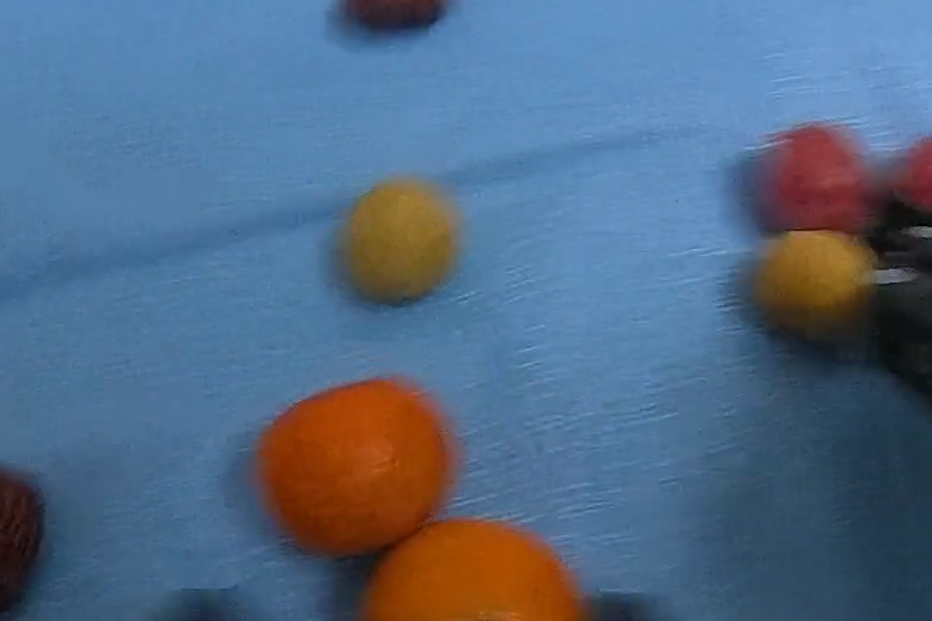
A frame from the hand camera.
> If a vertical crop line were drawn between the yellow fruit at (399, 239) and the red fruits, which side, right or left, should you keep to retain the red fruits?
right
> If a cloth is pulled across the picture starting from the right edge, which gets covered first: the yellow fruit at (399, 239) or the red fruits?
the red fruits
